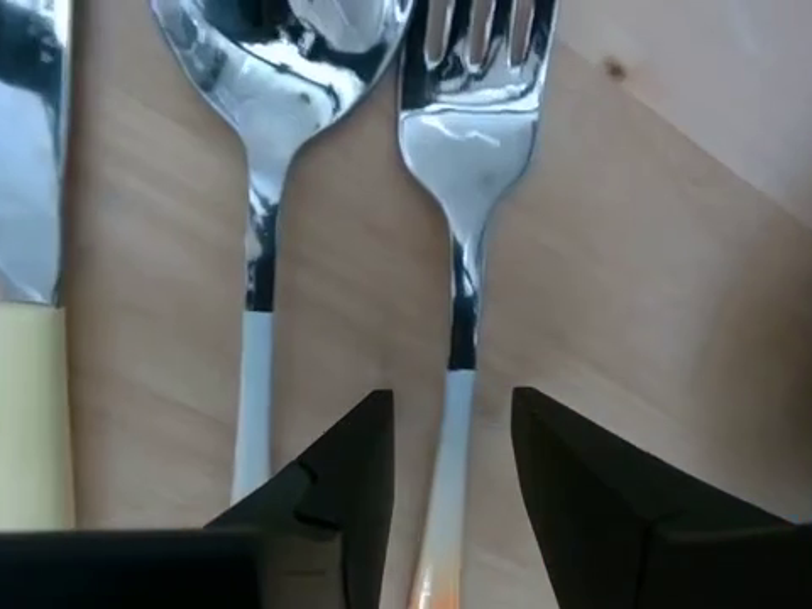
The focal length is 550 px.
Between the knife located at 10,252 and the fork located at 469,170, which has the larger pixel column number, counting from the image's left edge: the fork located at 469,170 or the knife located at 10,252?
the fork
Which way would you flick the knife located at 10,252, right or left from the camera's view, to shrink its gap to the spoon located at 266,170?
right
If the photo is flipped horizontally, on which side of the fork located at 469,170 would the spoon located at 266,170 appear: right or left?
right
